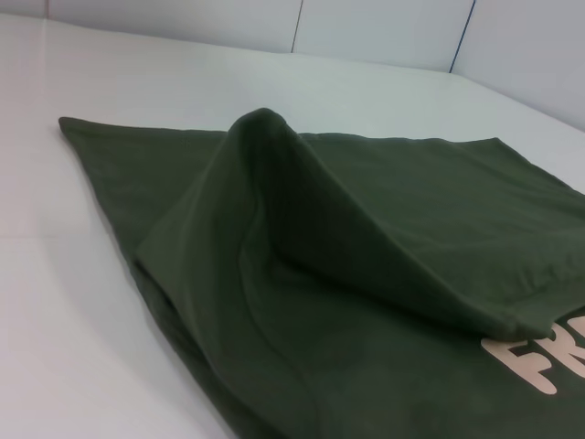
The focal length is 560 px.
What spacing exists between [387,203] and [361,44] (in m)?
0.645

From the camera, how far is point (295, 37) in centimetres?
96.4

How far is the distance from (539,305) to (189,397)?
0.244 meters

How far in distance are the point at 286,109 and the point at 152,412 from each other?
0.489 meters

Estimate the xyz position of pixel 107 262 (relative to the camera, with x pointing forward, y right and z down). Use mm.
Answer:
(313, -100, 22)

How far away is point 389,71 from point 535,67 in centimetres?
26.0

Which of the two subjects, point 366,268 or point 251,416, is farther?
point 366,268

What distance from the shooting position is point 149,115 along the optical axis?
1.774 ft

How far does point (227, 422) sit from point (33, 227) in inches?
7.00

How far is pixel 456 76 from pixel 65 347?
1.050 metres

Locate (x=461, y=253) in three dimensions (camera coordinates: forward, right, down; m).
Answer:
(0.403, 0.126, 0.022)

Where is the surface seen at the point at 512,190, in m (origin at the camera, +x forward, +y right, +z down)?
(0.569, 0.229, -0.033)

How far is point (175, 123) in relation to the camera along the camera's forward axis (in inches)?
21.18

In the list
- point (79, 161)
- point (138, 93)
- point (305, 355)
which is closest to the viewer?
point (305, 355)

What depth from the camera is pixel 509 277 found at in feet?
1.277

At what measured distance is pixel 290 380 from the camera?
0.252 meters

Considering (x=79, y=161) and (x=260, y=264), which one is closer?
(x=260, y=264)

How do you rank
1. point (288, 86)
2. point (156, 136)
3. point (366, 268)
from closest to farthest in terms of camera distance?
1. point (366, 268)
2. point (156, 136)
3. point (288, 86)

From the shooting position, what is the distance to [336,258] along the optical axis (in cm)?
32.4

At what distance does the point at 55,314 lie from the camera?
26.6cm

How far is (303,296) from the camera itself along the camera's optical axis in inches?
12.35

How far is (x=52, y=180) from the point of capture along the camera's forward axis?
38.5cm

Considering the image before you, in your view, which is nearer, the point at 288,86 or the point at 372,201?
the point at 372,201
